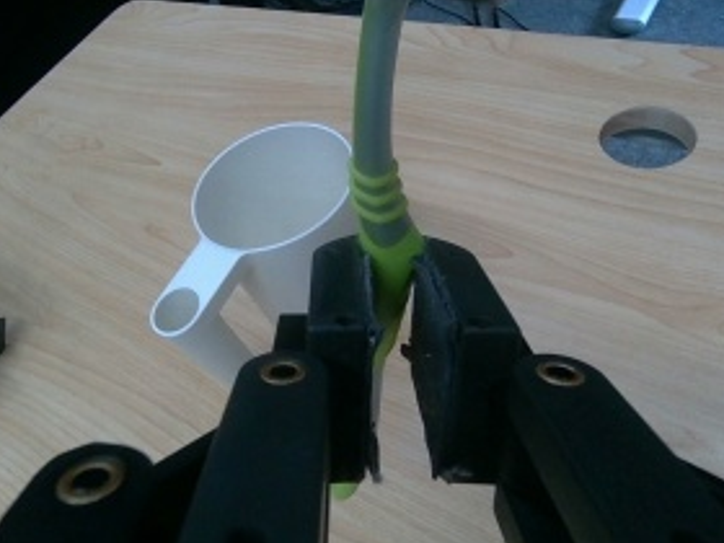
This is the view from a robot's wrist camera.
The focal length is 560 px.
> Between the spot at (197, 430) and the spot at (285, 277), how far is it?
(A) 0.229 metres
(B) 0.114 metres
(B) 0.114 metres
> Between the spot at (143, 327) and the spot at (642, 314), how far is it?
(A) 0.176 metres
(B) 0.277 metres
(B) 0.277 metres
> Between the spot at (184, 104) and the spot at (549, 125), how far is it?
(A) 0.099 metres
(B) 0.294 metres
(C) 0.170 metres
(B) 0.294 metres
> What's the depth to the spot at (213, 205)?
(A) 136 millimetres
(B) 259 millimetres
(B) 259 millimetres
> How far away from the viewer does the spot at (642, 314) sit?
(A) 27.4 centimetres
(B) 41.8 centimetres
(A) 27.4 centimetres
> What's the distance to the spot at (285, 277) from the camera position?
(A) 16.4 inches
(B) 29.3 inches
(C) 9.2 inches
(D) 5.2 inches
(C) 9.2 inches
